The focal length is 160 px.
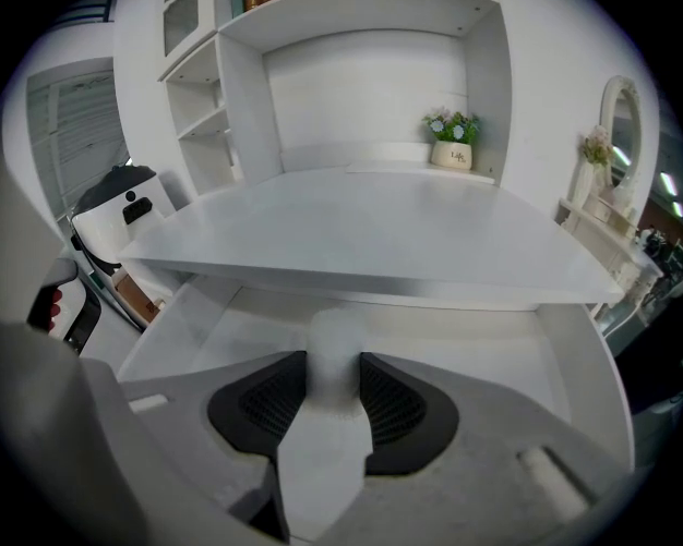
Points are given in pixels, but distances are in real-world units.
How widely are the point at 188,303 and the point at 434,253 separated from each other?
0.944 ft

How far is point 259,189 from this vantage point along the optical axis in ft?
1.175

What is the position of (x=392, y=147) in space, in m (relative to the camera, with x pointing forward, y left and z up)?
(0.474, -0.175, 0.427)

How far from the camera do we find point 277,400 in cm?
6.7

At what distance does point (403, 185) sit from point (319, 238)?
0.689 ft

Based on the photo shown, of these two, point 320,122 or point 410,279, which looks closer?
point 410,279

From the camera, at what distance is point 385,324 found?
0.700 ft

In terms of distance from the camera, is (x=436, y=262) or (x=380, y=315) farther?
(x=380, y=315)

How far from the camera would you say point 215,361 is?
17.9cm

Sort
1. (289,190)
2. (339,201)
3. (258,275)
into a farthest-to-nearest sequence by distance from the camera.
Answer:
(289,190) > (339,201) > (258,275)

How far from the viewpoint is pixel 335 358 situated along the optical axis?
0.318ft

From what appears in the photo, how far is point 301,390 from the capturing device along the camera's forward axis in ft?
0.303

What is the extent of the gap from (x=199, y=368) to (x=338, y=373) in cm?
22.3

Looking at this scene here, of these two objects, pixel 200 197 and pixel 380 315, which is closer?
pixel 380 315

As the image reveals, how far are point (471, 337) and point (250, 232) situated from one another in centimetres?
29.7

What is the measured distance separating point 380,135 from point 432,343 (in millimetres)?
627

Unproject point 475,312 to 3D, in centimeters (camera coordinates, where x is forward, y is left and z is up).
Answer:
(20.8, -20.1, -5.9)

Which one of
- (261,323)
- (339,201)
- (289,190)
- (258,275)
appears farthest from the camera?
(289,190)

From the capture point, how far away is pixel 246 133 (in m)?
0.355

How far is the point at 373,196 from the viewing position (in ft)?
0.681

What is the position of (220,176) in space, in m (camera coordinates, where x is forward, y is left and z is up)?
(0.546, 0.510, 0.416)

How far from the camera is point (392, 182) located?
27.7 cm

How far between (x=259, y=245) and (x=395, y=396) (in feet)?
0.457
